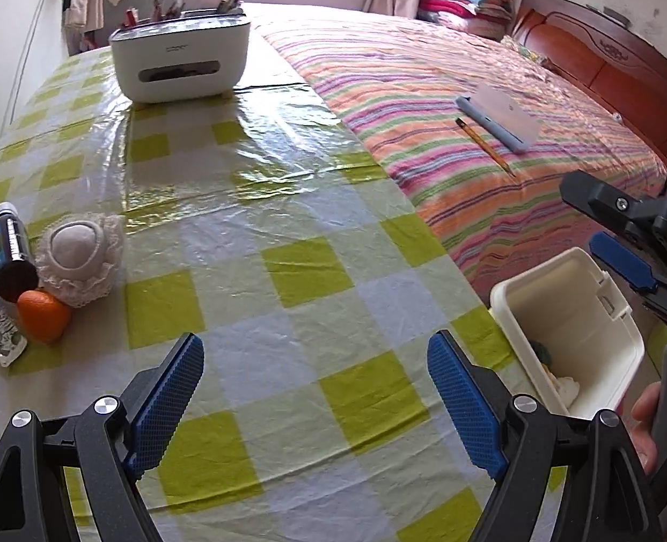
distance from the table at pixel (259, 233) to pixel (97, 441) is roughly 0.226 meters
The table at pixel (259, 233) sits 0.269 meters from the camera.
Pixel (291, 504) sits 0.151 meters from the camera.
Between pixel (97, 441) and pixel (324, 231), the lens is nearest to pixel (97, 441).
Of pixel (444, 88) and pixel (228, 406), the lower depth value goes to pixel (228, 406).
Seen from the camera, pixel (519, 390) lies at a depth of 0.215 meters.
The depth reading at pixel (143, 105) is 0.384 meters.
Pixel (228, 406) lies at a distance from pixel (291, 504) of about 0.070 meters.
